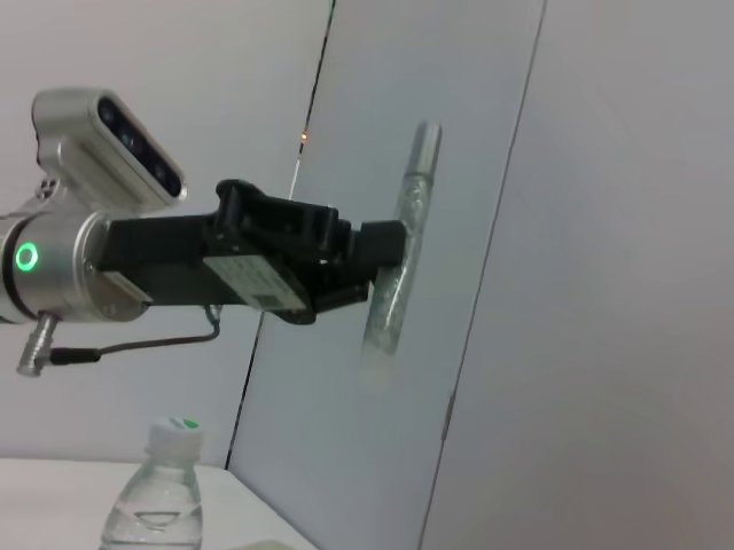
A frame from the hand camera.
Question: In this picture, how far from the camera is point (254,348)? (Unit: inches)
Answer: ~37.5 in.

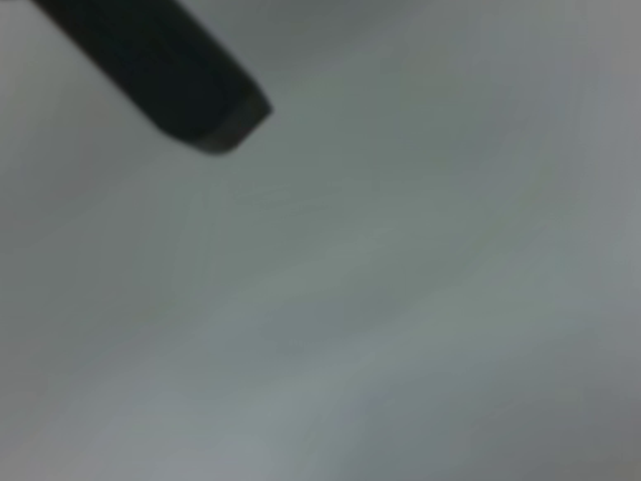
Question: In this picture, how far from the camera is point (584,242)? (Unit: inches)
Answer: ~8.1 in.

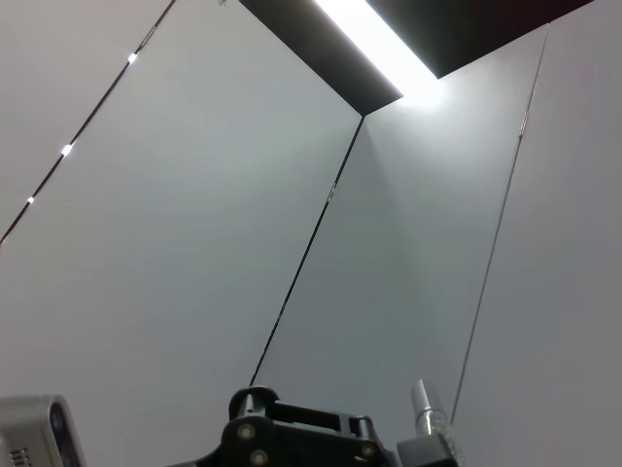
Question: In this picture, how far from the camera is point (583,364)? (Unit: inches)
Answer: ~20.3 in.

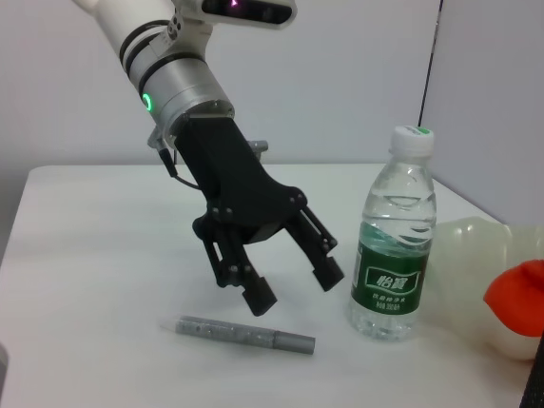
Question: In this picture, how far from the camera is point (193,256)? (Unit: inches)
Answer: ~23.7 in.

